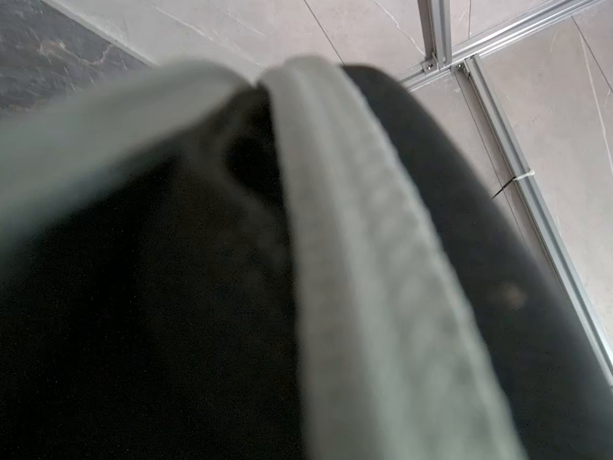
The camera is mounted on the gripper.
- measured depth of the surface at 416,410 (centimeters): 5.5
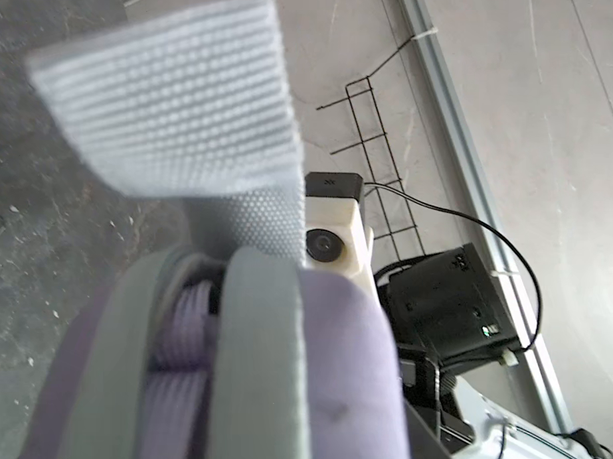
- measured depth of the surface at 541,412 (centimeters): 80.0
